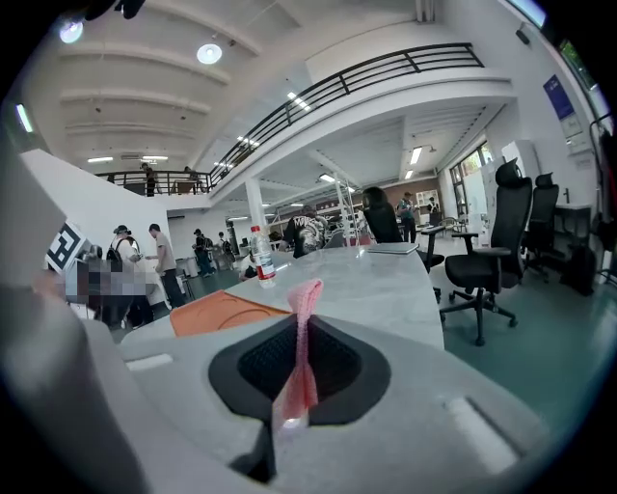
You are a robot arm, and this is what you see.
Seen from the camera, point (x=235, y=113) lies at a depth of 2822 mm.
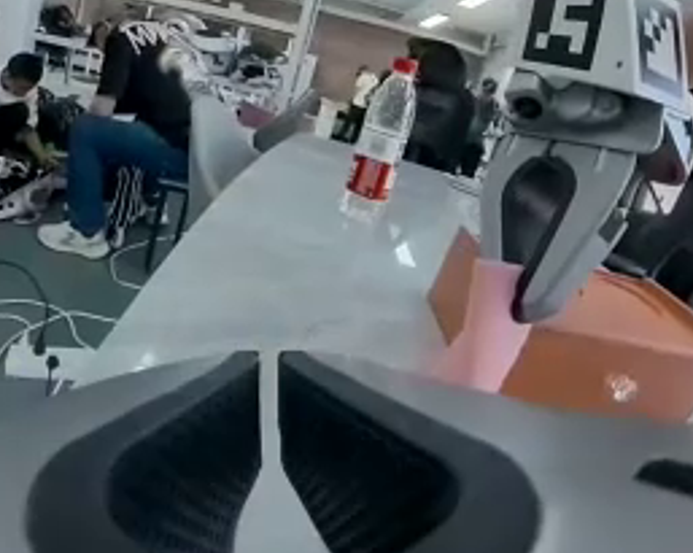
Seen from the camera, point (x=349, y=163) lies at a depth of 898 mm.
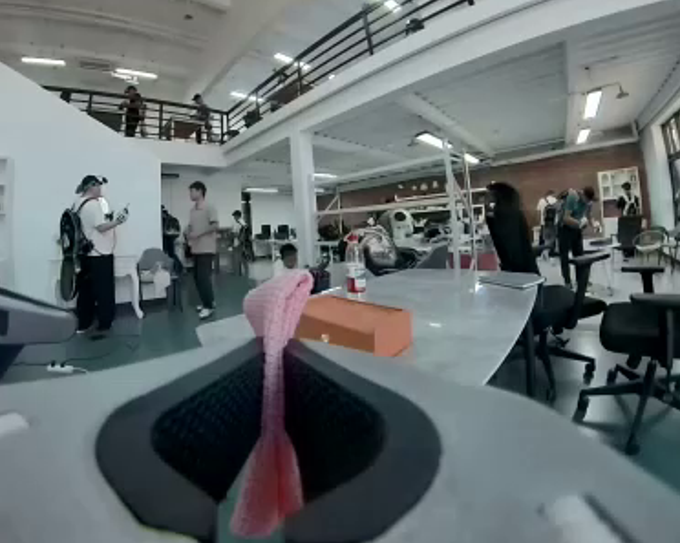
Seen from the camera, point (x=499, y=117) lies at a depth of 3764 mm.
